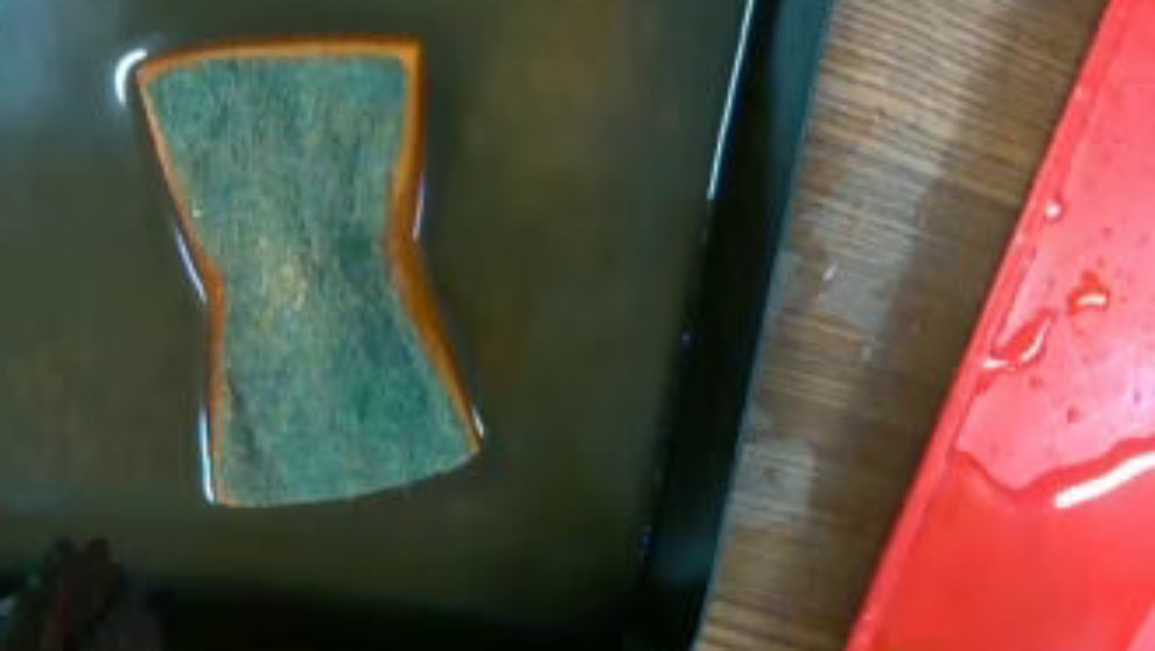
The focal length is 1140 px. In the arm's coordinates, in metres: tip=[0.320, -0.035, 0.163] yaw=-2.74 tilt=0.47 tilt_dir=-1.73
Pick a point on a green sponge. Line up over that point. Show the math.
Green sponge: pixel (285, 120)
Spot straight below the gripper: (482, 315)
Offset right in the picture ~ -0.040 m
Offset up in the picture ~ 0.043 m
Picture right, in the arm's axes = (cos(yaw), sin(yaw)) = (cos(-2.74), sin(-2.74)) = (-0.920, -0.391)
Picture up, in the arm's axes = (-sin(yaw), cos(yaw)) = (0.391, -0.920)
Move = offset right * picture right + offset up * picture up = -0.040 * (-0.920, -0.391) + 0.043 * (0.391, -0.920) = (0.054, -0.024) m
Target = tip + move = (0.320, -0.035) + (0.054, -0.024) = (0.374, -0.059) m
Distance to move = sqrt(0.054**2 + (-0.024)**2) = 0.059 m
Lined up before moving (within 0.02 m)? 0.059 >= 0.02, so no
